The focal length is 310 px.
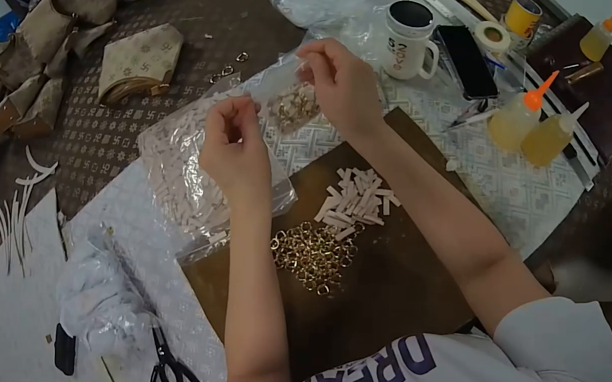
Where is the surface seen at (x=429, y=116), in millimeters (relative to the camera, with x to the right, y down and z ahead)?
(217, -132, 505)

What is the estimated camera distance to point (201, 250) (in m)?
0.464

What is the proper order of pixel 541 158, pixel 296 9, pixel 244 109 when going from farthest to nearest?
1. pixel 296 9
2. pixel 541 158
3. pixel 244 109

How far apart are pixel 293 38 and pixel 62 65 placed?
2.322 feet

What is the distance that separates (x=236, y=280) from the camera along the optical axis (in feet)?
1.121

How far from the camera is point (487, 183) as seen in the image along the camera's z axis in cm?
46.3

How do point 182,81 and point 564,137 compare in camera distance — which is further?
point 182,81

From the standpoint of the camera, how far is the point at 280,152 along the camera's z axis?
0.517 meters

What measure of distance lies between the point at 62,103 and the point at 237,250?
76.3 cm

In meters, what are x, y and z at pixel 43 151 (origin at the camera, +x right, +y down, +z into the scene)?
(-0.708, -0.109, 0.605)

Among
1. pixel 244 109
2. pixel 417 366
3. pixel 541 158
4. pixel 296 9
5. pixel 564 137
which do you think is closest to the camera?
pixel 417 366

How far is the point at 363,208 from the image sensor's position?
1.503 feet

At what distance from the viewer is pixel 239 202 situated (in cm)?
32.6

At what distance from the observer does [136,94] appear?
61.2 centimetres

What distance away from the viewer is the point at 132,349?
0.426 m

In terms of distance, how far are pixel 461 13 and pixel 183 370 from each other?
3.038 ft

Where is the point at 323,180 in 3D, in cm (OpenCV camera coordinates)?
(2.7, -1.7, 48.2)

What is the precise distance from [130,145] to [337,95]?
1.554 ft

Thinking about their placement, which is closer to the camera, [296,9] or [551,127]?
[551,127]

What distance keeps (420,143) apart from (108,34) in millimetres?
942

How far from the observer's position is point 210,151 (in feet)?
1.003

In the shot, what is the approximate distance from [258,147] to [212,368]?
0.349 meters

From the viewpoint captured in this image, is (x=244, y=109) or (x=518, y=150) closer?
(x=244, y=109)
